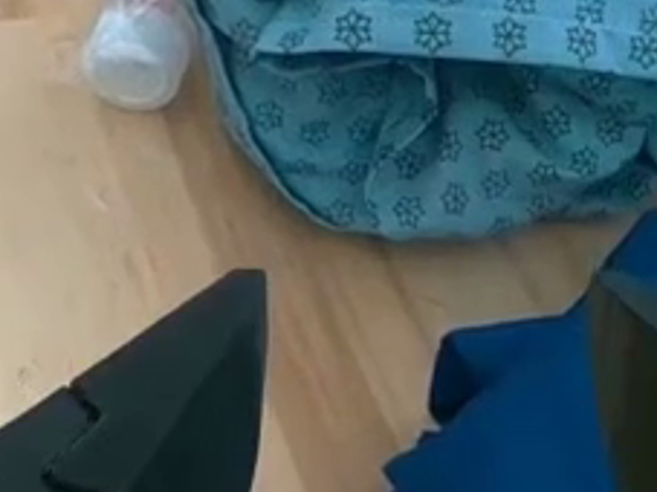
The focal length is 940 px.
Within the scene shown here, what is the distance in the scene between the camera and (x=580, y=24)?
0.742ft

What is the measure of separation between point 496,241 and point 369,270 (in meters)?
0.045

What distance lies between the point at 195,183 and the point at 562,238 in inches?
4.71

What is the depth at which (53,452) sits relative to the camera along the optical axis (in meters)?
0.068

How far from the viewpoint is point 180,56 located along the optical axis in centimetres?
30.3

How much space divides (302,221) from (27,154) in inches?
3.47

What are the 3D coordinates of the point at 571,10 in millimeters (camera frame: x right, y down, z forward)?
(60, -58, 225)

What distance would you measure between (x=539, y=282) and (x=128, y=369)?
22.8 cm

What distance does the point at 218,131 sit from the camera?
1.030ft

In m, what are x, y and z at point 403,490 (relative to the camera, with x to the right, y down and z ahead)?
(0.017, 0.055, 0.221)

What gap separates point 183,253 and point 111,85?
0.212 feet

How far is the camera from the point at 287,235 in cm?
29.1

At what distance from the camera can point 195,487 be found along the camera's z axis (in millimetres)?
79

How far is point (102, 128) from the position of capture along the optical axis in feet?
1.004

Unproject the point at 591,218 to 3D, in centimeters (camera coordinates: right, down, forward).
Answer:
(8.8, -1.0, 31.3)

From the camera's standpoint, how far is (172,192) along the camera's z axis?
29.4 cm

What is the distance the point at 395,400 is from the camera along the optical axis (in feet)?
0.855
